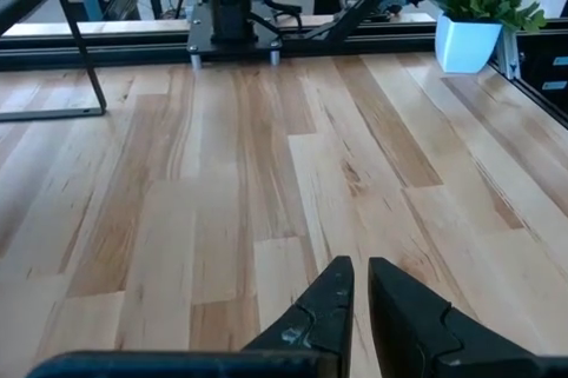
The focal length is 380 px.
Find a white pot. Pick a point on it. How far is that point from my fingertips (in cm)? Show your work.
Where the fingertips would meet: pixel (362, 282), depth ~ 11.0 cm
White pot: pixel (467, 39), depth ~ 48.2 cm
Ahead = object depth - fingertip depth = 48.2 - 11.0 = 37.2 cm
Right of the fingertips ~ 16.8 cm
Down from the fingertips ~ -24.3 cm
Total distance = sqrt(ahead**2 + right**2 + down**2) = sqrt(37.2**2 + 16.8**2 + (-24.3)**2) = 47.5 cm
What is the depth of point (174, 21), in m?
0.593
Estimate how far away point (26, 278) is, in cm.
26.1
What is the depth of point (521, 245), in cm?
30.0
